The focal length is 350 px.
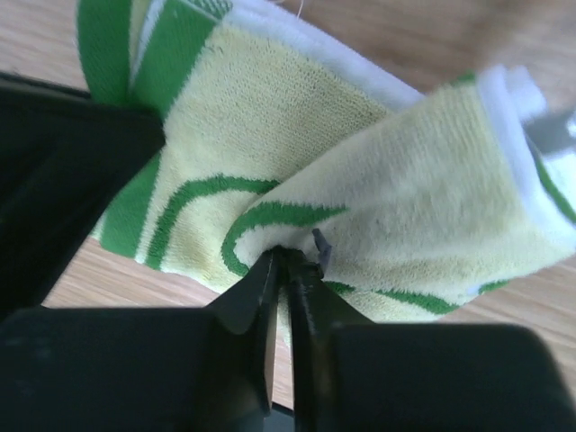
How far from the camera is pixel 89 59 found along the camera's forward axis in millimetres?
108

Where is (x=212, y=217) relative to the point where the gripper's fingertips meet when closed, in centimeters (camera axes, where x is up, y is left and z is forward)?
(1.7, 3.0, 0.1)

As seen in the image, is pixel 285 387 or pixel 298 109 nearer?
pixel 298 109

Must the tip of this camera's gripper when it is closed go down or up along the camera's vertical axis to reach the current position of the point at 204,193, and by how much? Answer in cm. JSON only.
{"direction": "up", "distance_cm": 2.7}

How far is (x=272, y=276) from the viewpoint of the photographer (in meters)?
0.113

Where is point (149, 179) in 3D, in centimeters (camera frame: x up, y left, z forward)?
(1.5, 5.7, 14.3)

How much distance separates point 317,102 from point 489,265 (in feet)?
0.256

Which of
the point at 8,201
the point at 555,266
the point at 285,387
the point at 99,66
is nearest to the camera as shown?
the point at 8,201

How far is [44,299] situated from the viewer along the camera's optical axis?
0.303ft

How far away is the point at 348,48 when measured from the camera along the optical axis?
0.384ft

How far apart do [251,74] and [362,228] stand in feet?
0.208

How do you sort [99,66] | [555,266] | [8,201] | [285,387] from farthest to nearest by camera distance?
[285,387], [555,266], [99,66], [8,201]

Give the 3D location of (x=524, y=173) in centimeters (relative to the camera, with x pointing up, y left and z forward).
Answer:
(1.1, -6.3, 9.3)

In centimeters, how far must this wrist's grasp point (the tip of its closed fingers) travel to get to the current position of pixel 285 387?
12.3

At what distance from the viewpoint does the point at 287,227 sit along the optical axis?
12.9 centimetres

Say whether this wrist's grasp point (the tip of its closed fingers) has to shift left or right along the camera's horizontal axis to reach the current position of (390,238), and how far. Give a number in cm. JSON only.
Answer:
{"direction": "right", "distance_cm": 3.6}

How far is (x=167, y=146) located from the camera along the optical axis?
135 mm

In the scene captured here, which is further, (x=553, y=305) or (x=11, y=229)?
(x=553, y=305)

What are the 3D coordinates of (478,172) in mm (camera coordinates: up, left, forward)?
(12, -52, 96)

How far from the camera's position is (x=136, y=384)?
0.030 meters

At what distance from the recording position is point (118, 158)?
0.370 ft

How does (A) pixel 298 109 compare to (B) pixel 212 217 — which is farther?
(B) pixel 212 217

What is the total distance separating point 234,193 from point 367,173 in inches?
2.29

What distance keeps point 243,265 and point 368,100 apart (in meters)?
0.081

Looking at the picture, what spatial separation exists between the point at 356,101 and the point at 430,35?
35 millimetres

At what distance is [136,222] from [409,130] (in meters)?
0.116

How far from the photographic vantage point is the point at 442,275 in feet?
0.395
